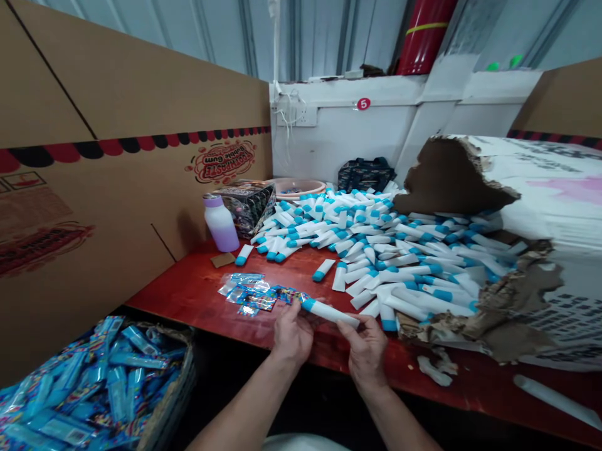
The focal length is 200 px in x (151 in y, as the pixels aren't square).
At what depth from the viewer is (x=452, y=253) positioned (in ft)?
1.866

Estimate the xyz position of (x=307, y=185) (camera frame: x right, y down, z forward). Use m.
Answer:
(0.032, -0.273, 1.022)

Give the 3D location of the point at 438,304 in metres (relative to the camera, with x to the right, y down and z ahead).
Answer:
(0.262, 0.201, 0.383)

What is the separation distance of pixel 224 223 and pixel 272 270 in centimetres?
22.7

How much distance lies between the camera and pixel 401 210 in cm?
75.6

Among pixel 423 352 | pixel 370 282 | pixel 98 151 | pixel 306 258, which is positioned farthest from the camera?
pixel 306 258

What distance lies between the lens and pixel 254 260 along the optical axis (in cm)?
59.6

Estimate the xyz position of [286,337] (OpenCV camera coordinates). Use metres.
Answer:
(-0.024, 0.233, 0.307)

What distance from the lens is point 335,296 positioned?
0.485 metres

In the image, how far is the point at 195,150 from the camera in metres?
0.538

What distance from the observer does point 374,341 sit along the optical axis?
301 mm

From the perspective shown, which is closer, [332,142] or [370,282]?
[370,282]

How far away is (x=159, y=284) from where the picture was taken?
20.27 inches

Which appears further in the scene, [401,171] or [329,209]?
[401,171]

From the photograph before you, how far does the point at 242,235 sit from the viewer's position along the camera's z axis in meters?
0.686

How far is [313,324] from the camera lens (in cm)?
37.0

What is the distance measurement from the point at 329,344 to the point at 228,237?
17.20 inches

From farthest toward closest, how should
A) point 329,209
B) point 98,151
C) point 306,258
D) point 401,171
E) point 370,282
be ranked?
point 401,171
point 329,209
point 306,258
point 370,282
point 98,151

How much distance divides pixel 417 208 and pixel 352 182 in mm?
285

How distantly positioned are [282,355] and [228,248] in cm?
42.2

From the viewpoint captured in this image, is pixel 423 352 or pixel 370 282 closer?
pixel 423 352

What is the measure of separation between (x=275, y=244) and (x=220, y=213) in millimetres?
208

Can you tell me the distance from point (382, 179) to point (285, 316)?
75.0 cm
